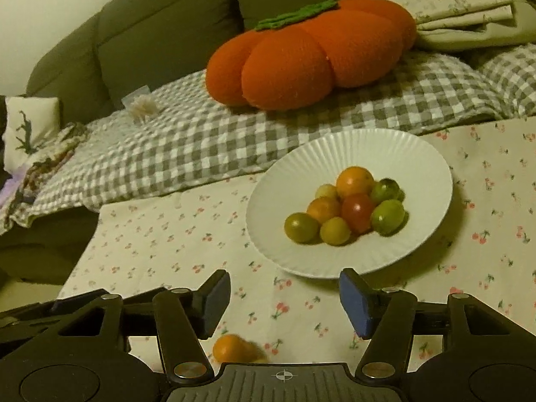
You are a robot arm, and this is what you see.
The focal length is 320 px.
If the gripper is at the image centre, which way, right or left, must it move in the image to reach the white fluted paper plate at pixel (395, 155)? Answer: right
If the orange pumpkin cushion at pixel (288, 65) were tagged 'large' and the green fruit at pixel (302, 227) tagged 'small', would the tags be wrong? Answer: no
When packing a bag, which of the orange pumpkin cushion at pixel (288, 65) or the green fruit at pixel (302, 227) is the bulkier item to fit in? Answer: the orange pumpkin cushion
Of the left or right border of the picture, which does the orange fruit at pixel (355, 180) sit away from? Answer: left
